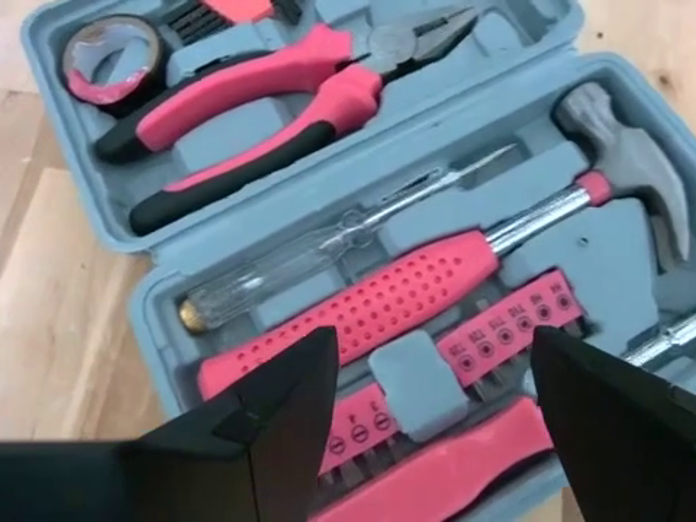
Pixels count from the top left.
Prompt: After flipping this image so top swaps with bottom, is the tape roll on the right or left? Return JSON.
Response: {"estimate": "left"}

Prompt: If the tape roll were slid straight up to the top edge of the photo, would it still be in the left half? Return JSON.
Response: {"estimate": "yes"}

